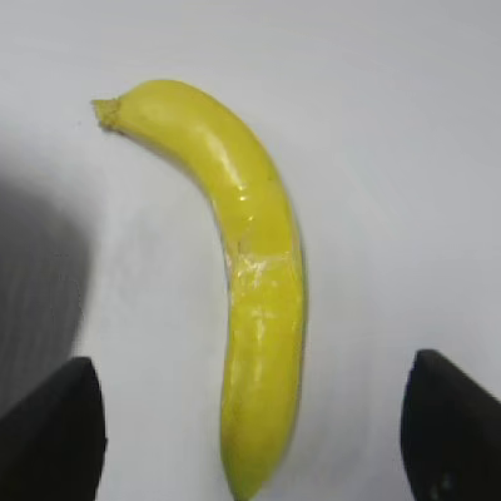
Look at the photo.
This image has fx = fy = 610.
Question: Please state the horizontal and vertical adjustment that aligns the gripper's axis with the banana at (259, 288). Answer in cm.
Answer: right by 0.2, then down by 2.6

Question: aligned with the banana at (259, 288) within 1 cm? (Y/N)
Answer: N

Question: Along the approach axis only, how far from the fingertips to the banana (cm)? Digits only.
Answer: 10.8

